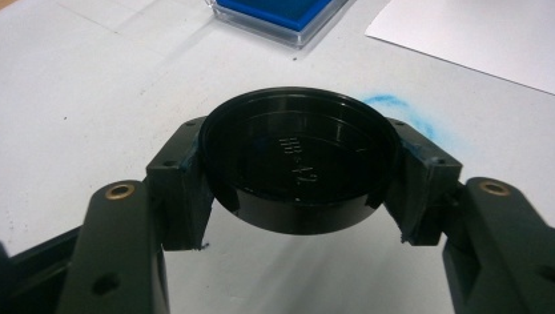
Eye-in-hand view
- From the camera's point of view, is the spot at pixel (x=29, y=180) more than 0.3 m away? Format: JSON
- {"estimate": false}
- What depth would a depth sensor at the camera report for the spot at pixel (x=336, y=178) in m? Format: JSON
- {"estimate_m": 0.08}
- Give me the depth of the spot at pixel (x=328, y=253). I need it in m. Format: JSON
- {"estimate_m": 0.13}
- Guess how far the spot at pixel (x=546, y=125) is from the lens. I need it in m. Format: JSON
- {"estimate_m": 0.15}
- closer to camera: the spot at pixel (x=257, y=236) or the spot at pixel (x=344, y=75)? Format: JSON
- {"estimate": "spot at pixel (x=257, y=236)"}
- what is distance of the spot at pixel (x=435, y=286) to the camera
I need it in m. Format: JSON
- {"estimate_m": 0.12}
